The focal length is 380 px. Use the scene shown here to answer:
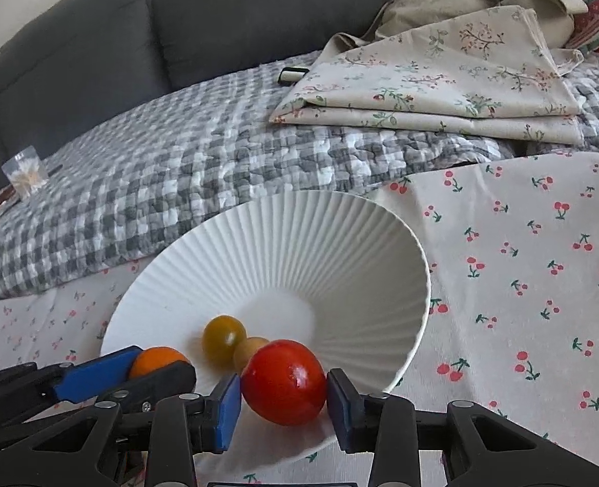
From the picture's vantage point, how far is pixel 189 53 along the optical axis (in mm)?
746

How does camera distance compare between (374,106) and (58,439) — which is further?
(374,106)

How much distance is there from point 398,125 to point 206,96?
1.402ft

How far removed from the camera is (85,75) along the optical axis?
2.545ft

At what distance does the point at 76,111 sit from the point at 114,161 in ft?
1.727

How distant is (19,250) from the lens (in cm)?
40.6

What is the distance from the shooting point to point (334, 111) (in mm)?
349

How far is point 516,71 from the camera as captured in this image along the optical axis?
0.334 metres

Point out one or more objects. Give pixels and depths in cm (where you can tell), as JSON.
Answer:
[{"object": "brown fruit", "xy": [250, 350]}, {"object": "cherry-print cloth", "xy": [565, 292], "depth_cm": 19.3}, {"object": "red tomato", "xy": [284, 382], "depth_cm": 12.7}, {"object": "clear container", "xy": [24, 172]}]

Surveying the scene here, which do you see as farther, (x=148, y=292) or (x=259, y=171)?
(x=259, y=171)

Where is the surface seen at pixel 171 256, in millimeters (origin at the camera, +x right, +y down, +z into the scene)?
(-102, 9, 295)

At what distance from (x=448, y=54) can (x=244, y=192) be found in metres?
0.299

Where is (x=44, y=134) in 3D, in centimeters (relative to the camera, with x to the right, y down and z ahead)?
(-67.3, -31.6, 83.5)

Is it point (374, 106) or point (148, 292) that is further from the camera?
point (374, 106)

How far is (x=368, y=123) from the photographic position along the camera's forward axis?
1.105ft

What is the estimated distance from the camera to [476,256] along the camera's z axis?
0.801ft

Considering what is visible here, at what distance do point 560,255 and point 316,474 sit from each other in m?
0.204

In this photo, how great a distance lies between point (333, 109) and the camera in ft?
1.149
